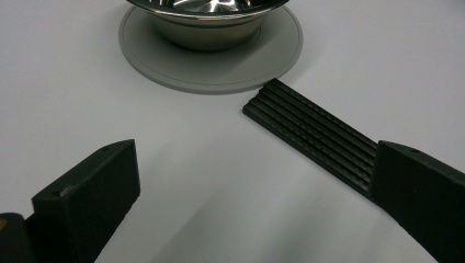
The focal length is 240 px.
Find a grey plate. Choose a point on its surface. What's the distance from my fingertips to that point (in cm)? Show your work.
Where the fingertips would meet: at (252, 147), depth ≈ 11.4 cm
Grey plate: at (229, 71), depth ≈ 17.7 cm
Ahead = object depth - fingertip depth = 17.7 - 11.4 = 6.3 cm
Right of the fingertips ≈ -1.2 cm
Down from the fingertips ≈ -5.2 cm
Distance = √(ahead² + right² + down²) = √(6.3² + (-1.2)² + (-5.2)²) = 8.3 cm
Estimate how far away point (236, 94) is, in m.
0.171
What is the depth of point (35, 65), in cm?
17.7
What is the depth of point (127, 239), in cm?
11.6
